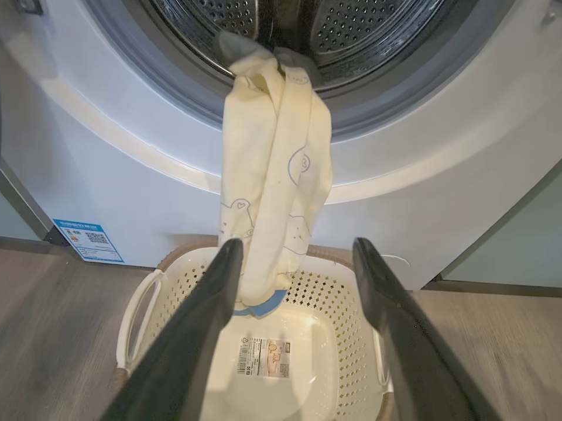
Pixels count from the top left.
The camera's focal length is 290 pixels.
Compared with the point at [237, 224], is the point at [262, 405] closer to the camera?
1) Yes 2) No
2)

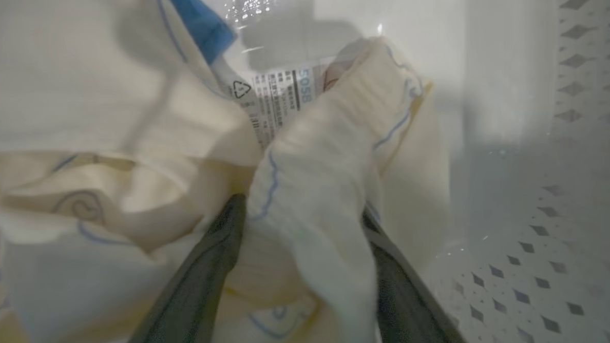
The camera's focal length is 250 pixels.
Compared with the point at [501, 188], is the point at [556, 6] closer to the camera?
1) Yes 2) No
1)

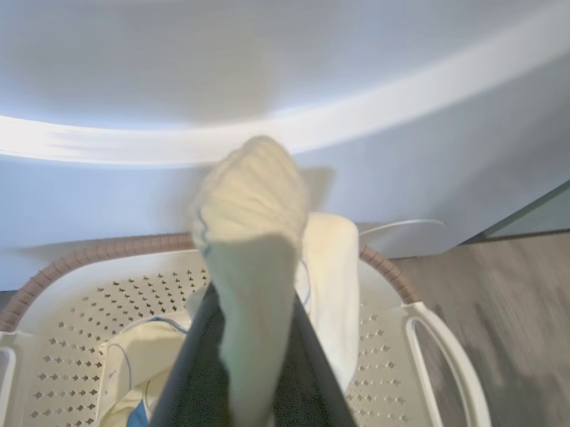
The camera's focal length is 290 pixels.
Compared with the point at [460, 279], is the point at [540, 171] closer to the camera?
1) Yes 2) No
1)

